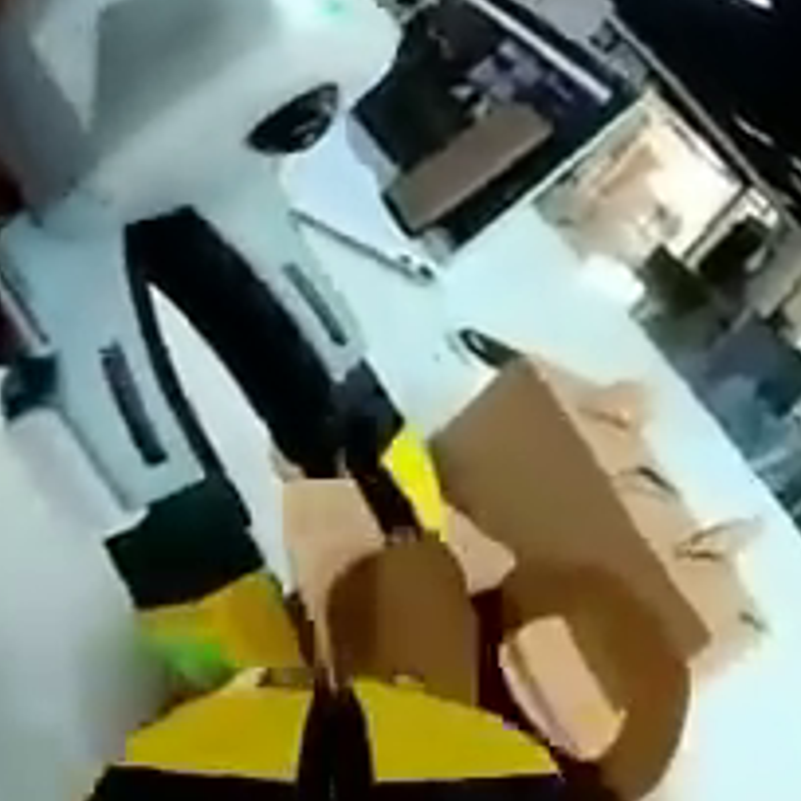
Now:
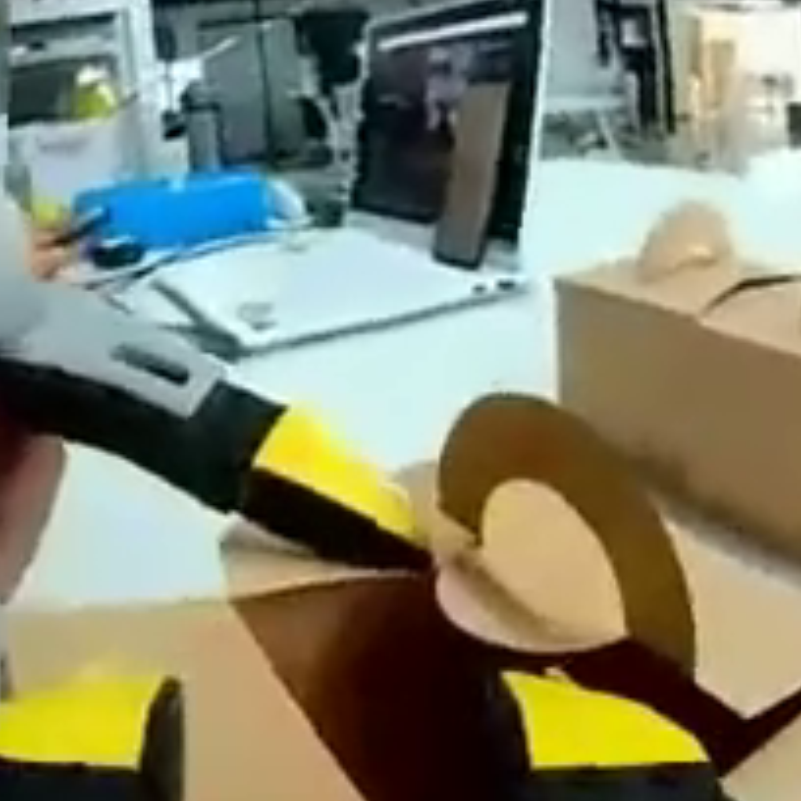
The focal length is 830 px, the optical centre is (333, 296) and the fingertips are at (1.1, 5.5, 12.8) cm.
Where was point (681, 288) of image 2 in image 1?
[603, 438]
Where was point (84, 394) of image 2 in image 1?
[255, 304]
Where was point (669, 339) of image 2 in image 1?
[574, 473]
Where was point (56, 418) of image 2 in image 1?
[197, 296]
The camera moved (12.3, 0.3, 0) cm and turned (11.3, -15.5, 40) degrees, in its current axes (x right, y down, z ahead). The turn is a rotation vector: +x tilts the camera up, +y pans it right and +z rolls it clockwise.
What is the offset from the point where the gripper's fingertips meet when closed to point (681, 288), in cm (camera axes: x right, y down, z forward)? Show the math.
Same point in image 1: (603, 438)
Lens distortion: large, but it has little effect on this depth
Without the rotation = (603, 438) rotated by (-11.3, 15.5, -40) degrees = (975, 299)
Disparity in x = 975 - 681 = 294 px
Pixels from centre = 975 - 333 = 642 px
Depth = (focal length * move right - pixels from centre * move ahead) / disparity = (830 * 12.3 - 642 * 0) / 294 = (10209 - 0) / 294 = 10209 / 294 = 34.7 cm
Right of the camera ~ 15.5 cm
Down from the camera ~ -0.4 cm
Offset = (right, down, depth) - fingertips = (15.5, -0.4, 34.7) - (1.1, 5.5, 12.8) = (14.4, -5.9, 21.9) cm
Would the fingertips close on that exact spot? no
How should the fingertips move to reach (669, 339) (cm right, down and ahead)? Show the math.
Same point in image 1: (574, 473)
Lens distortion: large, but it has little effect on this depth
Without the rotation = (574, 473) rotated by (-11.3, 15.5, -40) degrees = (979, 353)
Disparity in x = 979 - 669 = 310 px
Pixels from centre = 979 - 333 = 646 px
Depth = (focal length * move right - pixels from centre * move ahead) / disparity = (830 * 12.3 - 646 * 0) / 310 = (10209 - 0) / 310 = 10209 / 310 = 32.9 cm
Right of the camera ~ 14.1 cm
Down from the camera ~ 1.8 cm
Offset = (right, down, depth) - fingertips = (14.1, 1.8, 32.9) - (1.1, 5.5, 12.8) = (13.0, -3.7, 20.1) cm
Would the fingertips close on that exact spot? no
